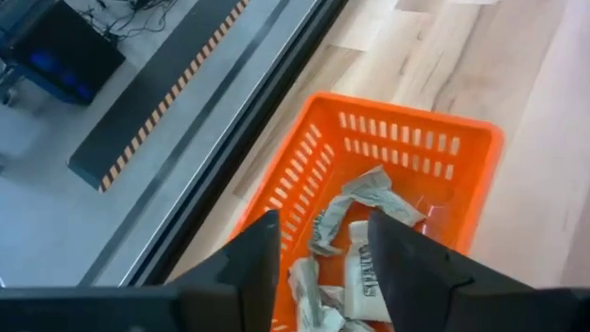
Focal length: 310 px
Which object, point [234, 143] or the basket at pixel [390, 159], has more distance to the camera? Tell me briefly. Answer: Farther: point [234, 143]
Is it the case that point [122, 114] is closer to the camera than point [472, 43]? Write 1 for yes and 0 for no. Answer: 0
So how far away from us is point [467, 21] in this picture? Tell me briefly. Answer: Somewhere near 0.254 m.
